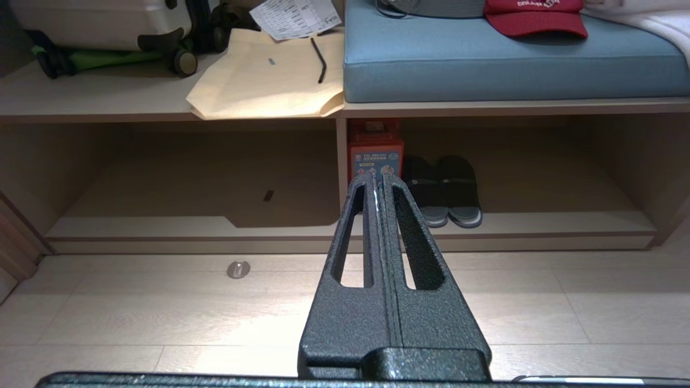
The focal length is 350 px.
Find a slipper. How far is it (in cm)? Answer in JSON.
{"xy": [456, 177], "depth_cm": 99.2}
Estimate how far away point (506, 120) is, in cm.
119.1
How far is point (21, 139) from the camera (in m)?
0.849
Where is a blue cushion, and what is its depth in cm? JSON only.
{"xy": [418, 58], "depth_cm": 63.0}
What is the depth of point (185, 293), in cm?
86.2
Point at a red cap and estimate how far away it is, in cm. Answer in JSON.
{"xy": [518, 18], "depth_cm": 66.1}
